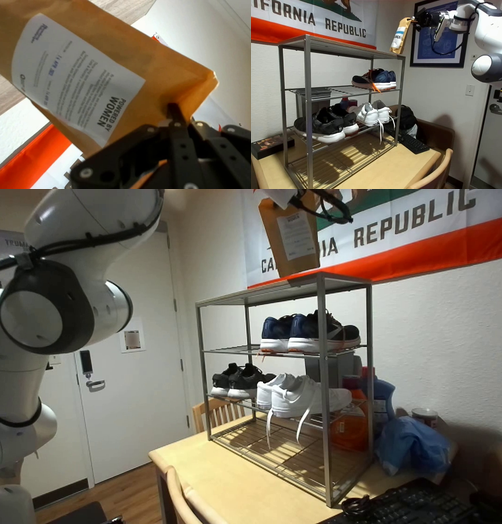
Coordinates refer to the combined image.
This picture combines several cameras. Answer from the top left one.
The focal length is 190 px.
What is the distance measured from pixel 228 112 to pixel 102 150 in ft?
4.775

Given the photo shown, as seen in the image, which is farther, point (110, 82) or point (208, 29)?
point (208, 29)

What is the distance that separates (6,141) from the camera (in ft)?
2.361

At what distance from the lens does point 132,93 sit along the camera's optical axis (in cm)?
15.8

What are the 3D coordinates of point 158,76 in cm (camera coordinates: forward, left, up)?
(15.5, -2.7, 1.4)

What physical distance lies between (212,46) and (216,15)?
541 mm

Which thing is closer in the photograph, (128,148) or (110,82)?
(128,148)

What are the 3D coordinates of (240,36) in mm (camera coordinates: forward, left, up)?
(2010, -1268, 641)

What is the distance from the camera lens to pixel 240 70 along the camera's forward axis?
168.3 cm

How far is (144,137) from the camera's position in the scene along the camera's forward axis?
0.111 m

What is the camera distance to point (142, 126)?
122 mm

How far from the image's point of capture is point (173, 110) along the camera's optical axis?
0.149 metres

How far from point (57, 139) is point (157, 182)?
2.496 ft

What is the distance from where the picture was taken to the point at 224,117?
126.3 centimetres

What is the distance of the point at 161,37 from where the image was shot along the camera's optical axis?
138.9 centimetres

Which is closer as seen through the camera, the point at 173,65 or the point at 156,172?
the point at 156,172

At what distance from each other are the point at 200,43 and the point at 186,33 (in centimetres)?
14.5
